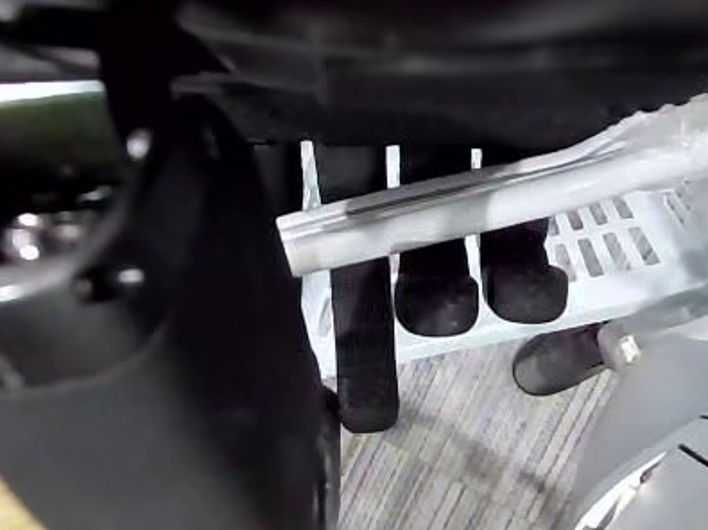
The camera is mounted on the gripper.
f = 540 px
depth to point (689,434): 14.0 cm
more distant of point (133,375) / point (699,493): point (699,493)
point (459,441)/point (707,169) farther from lens: point (459,441)
